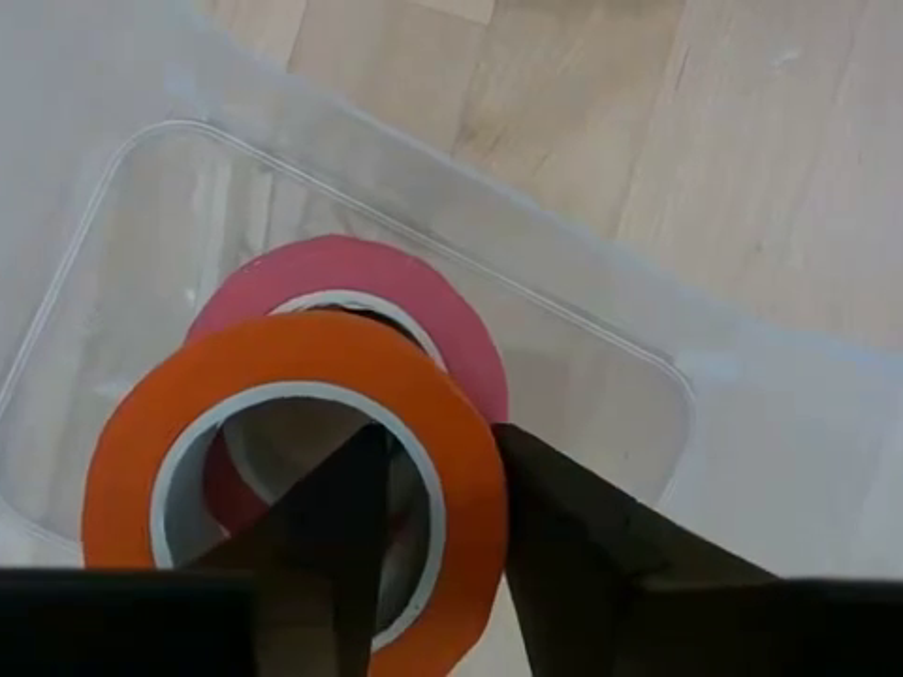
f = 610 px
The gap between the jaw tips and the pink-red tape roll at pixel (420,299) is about three centimetres.
